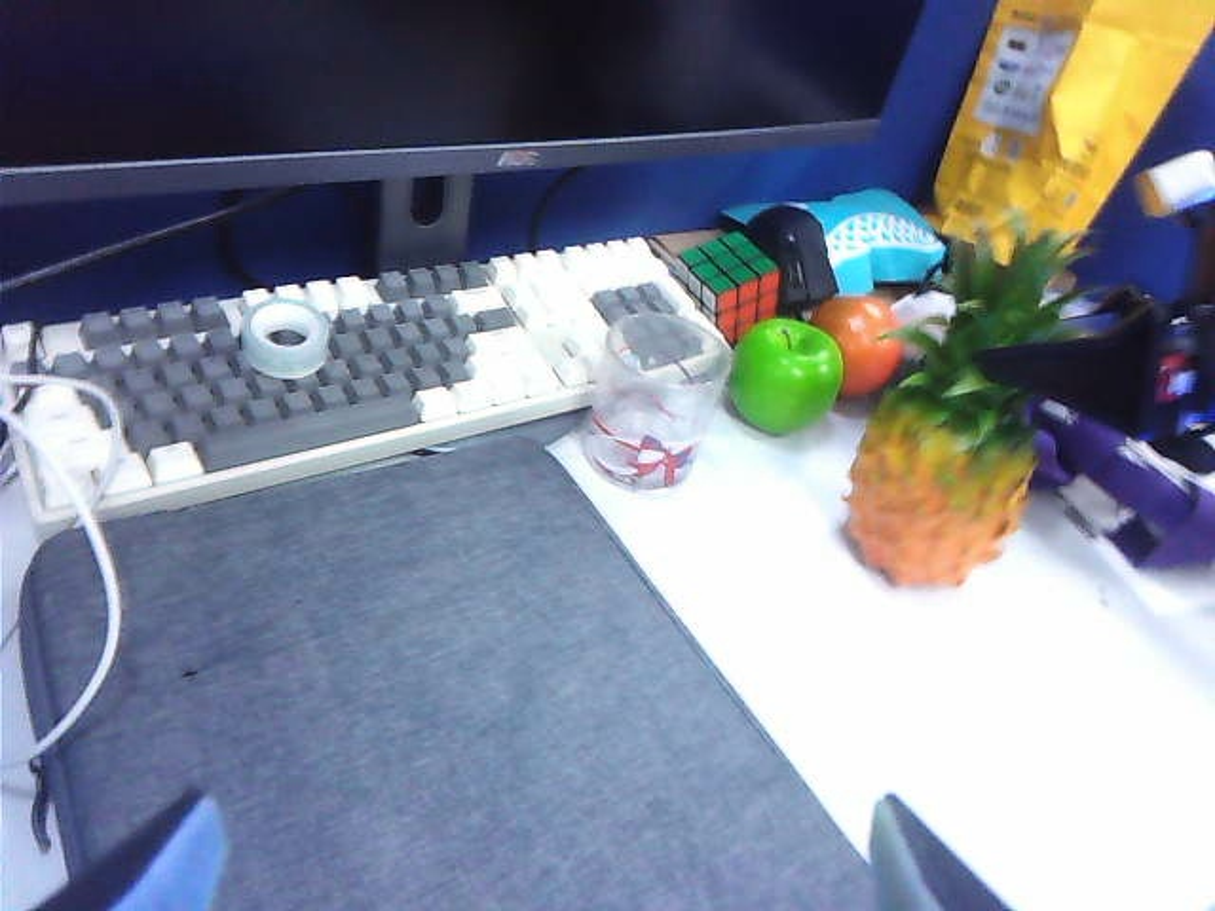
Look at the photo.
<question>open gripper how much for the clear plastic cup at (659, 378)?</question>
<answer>7.1cm</answer>
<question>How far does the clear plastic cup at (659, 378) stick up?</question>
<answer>8.5cm</answer>
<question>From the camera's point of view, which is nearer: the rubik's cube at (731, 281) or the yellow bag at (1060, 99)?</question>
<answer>the rubik's cube</answer>
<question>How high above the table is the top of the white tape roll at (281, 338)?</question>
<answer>7.0cm</answer>
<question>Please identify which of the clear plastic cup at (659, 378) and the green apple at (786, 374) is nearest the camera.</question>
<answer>the clear plastic cup</answer>
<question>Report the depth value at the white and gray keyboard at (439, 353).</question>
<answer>53.8cm</answer>
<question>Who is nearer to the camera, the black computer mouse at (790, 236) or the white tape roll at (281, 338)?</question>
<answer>the white tape roll</answer>
